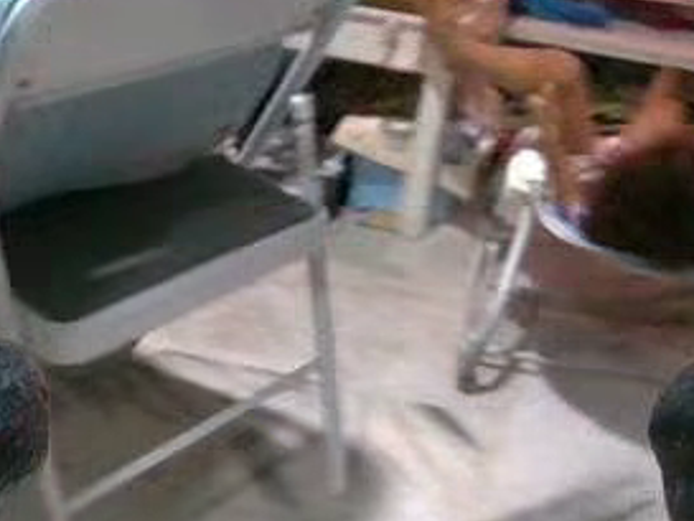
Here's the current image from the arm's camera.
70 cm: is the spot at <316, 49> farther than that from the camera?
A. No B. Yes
B
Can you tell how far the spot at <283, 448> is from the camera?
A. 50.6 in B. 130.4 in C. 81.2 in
A
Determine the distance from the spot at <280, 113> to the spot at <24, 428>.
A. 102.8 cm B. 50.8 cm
A
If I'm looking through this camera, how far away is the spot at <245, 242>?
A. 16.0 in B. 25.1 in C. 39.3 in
C
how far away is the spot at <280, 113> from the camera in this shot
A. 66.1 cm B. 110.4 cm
B
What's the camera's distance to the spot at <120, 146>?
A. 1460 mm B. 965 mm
B
